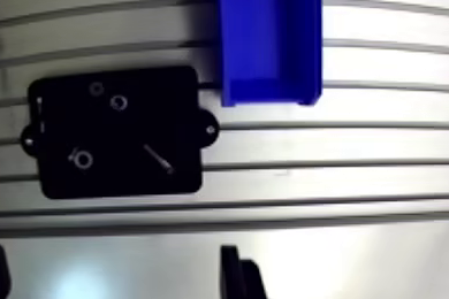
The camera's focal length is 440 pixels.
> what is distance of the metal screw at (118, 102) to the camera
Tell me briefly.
That's 50.0 cm.
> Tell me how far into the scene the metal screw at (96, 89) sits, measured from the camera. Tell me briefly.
Roughly 49.4 cm.
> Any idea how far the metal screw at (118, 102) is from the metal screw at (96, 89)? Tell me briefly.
About 3.1 cm apart.
